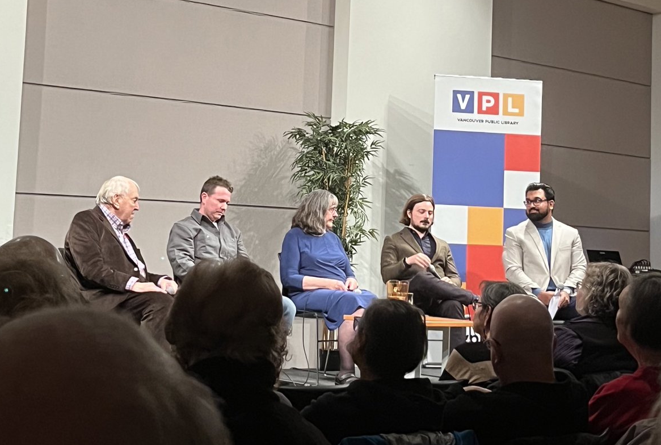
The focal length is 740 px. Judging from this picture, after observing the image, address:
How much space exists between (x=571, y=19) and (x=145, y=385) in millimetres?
8174

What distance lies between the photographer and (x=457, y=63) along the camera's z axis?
276 inches

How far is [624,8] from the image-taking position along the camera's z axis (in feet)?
26.7

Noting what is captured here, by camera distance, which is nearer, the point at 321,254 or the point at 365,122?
the point at 321,254

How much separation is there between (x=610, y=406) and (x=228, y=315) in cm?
107

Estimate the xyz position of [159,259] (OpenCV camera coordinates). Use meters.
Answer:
(-1.31, 0.28, 5.68)

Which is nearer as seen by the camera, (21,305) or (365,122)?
(21,305)

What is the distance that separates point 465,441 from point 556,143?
646cm

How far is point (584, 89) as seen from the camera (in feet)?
25.7

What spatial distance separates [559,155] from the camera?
25.2 feet

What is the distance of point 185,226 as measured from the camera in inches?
191

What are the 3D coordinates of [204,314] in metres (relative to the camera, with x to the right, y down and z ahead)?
(-0.27, 0.20, 1.59)

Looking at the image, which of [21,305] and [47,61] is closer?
[21,305]

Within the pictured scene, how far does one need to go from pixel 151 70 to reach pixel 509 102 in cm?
302

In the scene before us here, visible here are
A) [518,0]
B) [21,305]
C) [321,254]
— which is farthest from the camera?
[518,0]

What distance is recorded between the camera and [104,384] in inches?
13.8

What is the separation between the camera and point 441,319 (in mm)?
4665

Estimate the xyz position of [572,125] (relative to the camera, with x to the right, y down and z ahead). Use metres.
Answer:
(2.53, -1.01, 7.75)

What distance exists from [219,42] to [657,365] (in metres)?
4.71

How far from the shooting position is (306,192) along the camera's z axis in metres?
6.06

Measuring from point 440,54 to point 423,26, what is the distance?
29 cm

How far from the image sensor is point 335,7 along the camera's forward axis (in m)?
6.45

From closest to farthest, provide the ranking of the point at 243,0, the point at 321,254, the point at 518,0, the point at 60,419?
the point at 60,419, the point at 321,254, the point at 243,0, the point at 518,0
